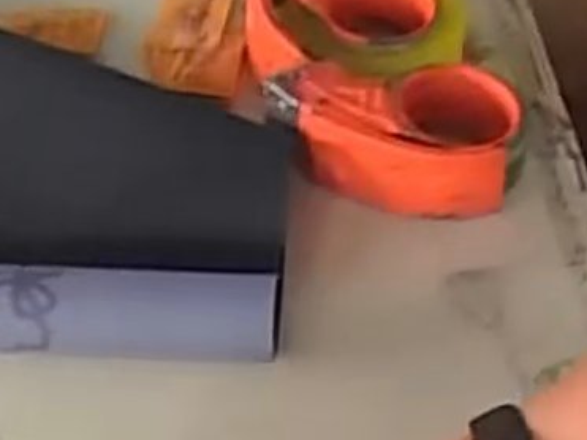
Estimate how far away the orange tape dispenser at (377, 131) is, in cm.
76.3
